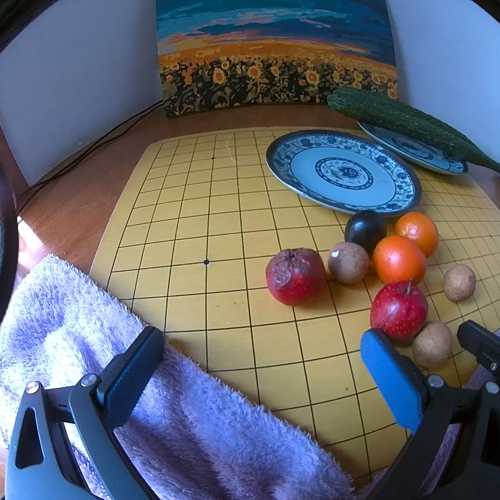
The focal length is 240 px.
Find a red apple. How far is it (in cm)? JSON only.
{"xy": [296, 278], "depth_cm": 10.6}
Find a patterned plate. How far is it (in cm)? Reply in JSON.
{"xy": [339, 170], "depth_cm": 20.1}
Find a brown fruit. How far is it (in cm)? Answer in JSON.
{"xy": [460, 280], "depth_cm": 11.0}
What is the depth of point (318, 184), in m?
0.185
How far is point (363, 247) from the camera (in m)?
0.134
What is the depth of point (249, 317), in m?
0.122
